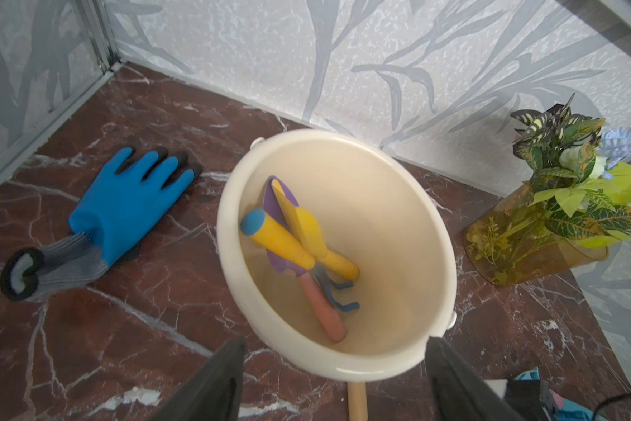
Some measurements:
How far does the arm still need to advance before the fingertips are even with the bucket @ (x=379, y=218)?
21.8 cm.

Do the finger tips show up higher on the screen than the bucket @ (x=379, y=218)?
No.

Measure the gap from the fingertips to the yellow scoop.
13.2 cm.

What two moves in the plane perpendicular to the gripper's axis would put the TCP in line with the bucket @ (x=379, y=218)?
Right by 6.0 cm, down by 6.0 cm.

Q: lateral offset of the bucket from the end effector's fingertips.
Right by 6.0 cm.

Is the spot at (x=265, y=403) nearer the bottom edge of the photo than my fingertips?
Yes.

